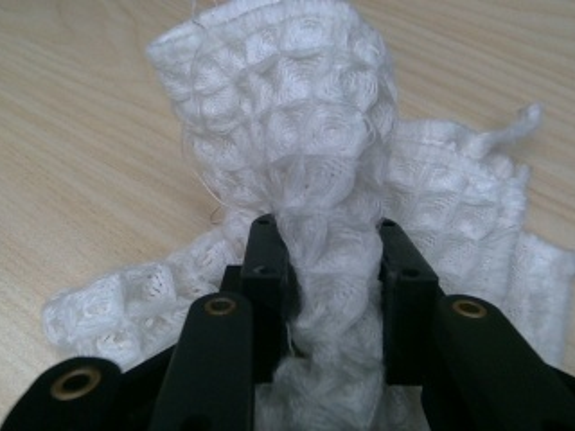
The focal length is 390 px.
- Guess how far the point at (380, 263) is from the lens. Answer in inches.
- 3.1 inches.
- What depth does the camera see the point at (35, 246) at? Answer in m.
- 0.119 meters.
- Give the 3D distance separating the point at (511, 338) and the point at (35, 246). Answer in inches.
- 5.0 inches.
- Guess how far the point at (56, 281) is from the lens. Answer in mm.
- 114 millimeters.
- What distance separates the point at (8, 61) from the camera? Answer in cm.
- 14.9 centimeters.
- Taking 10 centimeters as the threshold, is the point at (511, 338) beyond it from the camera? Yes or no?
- No.
